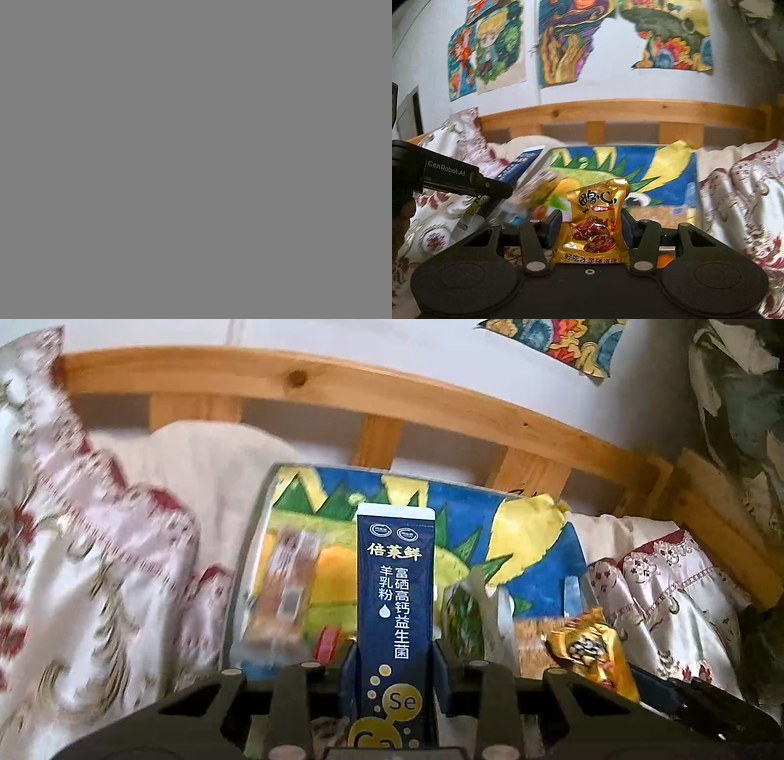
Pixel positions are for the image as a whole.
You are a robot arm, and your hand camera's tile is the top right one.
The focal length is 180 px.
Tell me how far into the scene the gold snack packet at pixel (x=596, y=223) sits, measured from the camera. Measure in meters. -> About 0.133 meters.
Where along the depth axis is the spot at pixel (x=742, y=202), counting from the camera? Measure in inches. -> Roughly 8.4 inches from the viewpoint.
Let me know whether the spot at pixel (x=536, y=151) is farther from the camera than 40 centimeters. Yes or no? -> No
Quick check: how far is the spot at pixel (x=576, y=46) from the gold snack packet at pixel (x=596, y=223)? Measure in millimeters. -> Roughly 513 millimeters.
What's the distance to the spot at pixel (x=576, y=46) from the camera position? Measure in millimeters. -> Depth: 452 millimeters.
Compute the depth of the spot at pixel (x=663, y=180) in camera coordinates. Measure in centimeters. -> About 34.7 centimeters from the camera.
